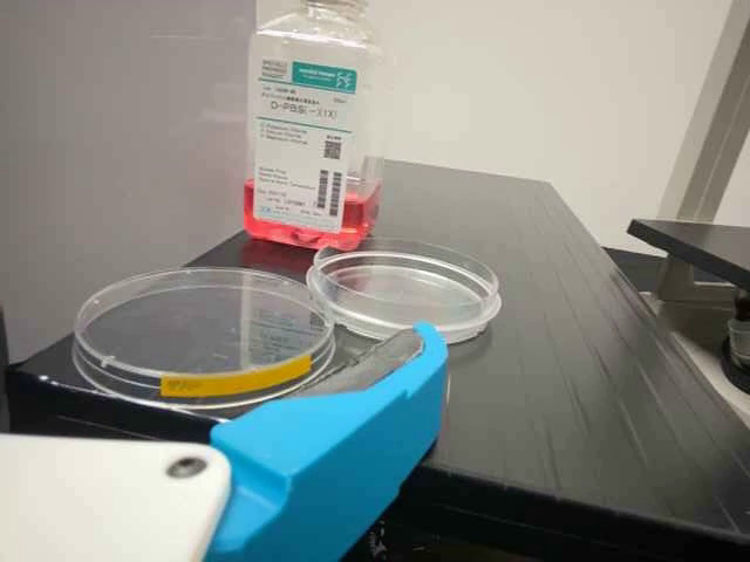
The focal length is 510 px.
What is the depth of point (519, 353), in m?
0.218
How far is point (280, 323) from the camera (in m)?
0.206
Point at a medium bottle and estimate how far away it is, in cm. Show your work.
Position in the image: (319, 88)
Edge pixels: (248, 121), (385, 125)
Size in the image = √((385 − 248)² + (125 − 121)²) = 137 px
Actual size ≈ 7.9 cm
Distance = focal length × actual size / size in the image = 510 × 7.9 / 137 = 29.4 cm
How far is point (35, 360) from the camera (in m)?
0.171
